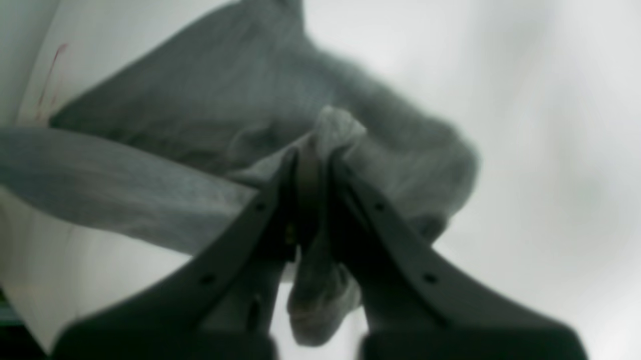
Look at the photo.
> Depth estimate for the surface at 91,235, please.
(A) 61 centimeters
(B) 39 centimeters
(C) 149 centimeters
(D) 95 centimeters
(B)
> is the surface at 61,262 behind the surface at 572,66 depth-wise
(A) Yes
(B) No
(A)
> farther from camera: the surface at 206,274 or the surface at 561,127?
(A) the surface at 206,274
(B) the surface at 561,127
(B)
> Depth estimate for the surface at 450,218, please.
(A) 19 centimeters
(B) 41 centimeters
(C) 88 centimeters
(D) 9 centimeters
(A)
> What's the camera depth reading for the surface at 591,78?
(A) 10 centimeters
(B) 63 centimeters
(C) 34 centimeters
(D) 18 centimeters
(D)
